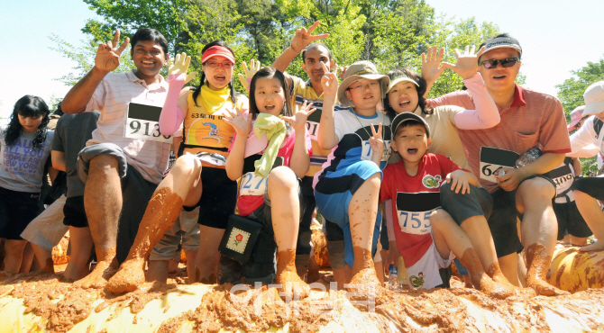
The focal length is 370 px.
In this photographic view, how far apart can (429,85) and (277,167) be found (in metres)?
1.88

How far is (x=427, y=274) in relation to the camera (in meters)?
2.76

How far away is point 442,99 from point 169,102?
2.40m

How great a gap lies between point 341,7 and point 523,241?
21.1 m

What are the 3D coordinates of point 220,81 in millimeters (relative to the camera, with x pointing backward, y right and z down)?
(-3117, -681, -711)

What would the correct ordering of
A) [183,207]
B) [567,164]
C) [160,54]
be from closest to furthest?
[183,207]
[160,54]
[567,164]

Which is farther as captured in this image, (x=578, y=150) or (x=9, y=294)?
(x=578, y=150)

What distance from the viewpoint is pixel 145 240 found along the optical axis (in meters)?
2.21

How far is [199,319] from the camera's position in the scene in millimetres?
1936

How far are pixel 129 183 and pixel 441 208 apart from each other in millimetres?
2280

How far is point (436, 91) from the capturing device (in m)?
14.9

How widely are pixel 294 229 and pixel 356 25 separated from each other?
1705 cm

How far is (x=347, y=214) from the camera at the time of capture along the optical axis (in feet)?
8.01

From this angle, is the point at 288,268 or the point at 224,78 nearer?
the point at 288,268

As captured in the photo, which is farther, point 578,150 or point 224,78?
point 578,150

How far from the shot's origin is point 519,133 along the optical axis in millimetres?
2998

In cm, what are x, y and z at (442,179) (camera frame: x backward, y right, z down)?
(-284, 107, 10)

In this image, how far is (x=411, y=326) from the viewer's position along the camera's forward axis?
198 cm

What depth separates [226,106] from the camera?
305 cm

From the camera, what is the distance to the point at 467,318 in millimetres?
2020

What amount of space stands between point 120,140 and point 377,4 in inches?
1013

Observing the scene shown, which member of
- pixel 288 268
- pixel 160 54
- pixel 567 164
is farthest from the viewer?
pixel 567 164

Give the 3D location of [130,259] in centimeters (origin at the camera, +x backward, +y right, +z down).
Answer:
(-218, -100, 55)
